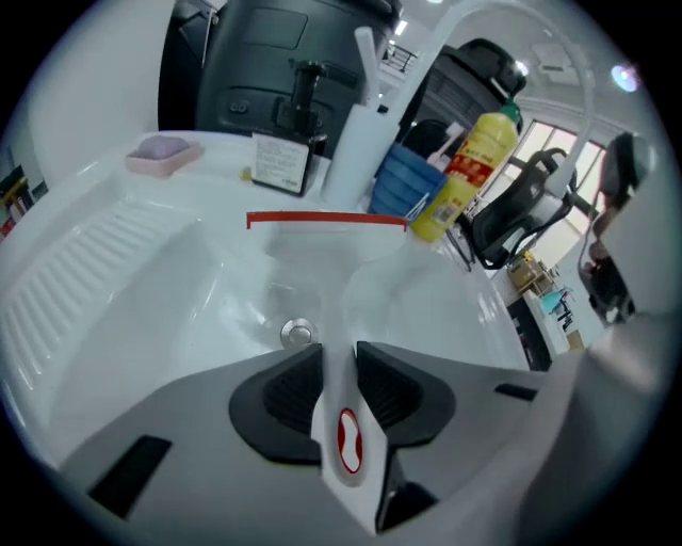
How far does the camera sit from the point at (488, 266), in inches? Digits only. 30.8
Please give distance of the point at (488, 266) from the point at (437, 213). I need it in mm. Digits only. 972
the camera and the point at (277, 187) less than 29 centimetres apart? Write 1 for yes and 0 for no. 1
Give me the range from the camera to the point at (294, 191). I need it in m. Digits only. 0.171
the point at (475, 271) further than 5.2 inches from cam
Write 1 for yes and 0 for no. 1
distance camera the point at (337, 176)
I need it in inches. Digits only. 6.6
